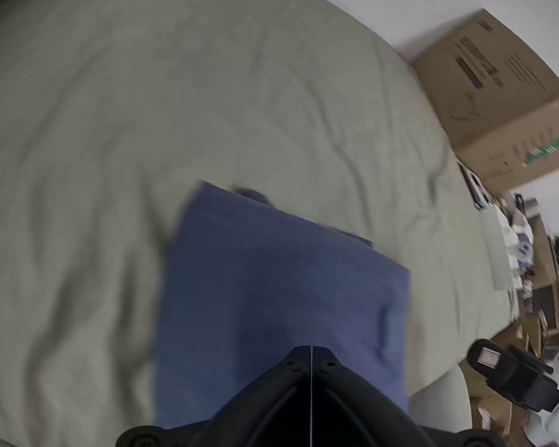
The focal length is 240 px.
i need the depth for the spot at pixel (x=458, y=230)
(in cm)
The camera is 42.9 cm from the spot at pixel (x=458, y=230).

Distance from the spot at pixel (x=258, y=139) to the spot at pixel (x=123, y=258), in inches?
Estimated: 6.6 in.

